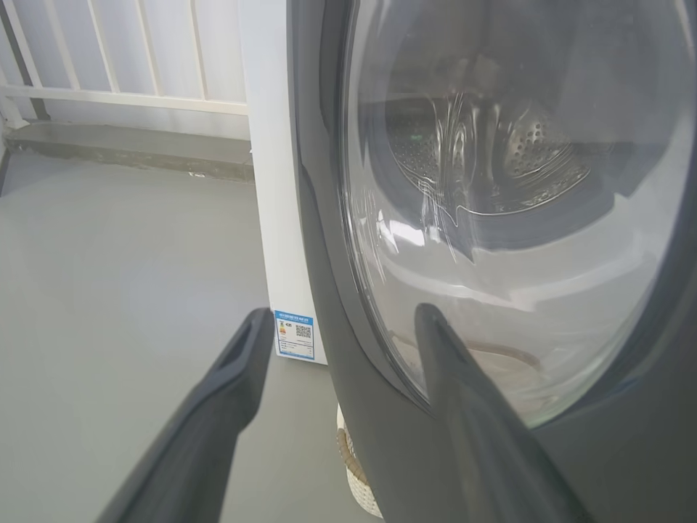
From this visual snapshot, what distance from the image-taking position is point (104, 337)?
679 mm

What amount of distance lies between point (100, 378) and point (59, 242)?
1.632 ft

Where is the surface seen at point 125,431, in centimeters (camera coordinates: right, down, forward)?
(-34.3, 26.2, 54.3)

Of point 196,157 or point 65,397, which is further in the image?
point 196,157

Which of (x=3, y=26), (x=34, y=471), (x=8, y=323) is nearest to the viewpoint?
(x=34, y=471)

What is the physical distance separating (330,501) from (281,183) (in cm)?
43.0

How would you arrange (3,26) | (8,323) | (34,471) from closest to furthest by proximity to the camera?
(34,471)
(8,323)
(3,26)

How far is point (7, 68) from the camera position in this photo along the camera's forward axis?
117.4cm

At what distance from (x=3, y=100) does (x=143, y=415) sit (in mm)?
1378

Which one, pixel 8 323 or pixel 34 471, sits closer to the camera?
pixel 34 471

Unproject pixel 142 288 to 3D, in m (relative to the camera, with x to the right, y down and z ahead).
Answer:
(-0.461, 0.062, 0.790)

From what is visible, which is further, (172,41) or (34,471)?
(172,41)

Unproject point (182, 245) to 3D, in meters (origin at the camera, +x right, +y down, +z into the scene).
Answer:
(-0.434, -0.041, 0.922)

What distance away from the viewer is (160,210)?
105.9 cm

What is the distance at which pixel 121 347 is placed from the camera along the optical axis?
66.3 cm

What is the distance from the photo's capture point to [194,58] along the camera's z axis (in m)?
1.133

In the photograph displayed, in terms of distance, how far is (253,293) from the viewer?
80.1cm

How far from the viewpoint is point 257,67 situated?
0.371m

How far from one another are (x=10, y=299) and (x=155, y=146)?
72.0 centimetres

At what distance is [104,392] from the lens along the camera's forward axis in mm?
589

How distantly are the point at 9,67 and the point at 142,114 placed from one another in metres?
0.444

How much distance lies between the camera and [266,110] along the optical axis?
394mm

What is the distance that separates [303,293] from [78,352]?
45.4 cm
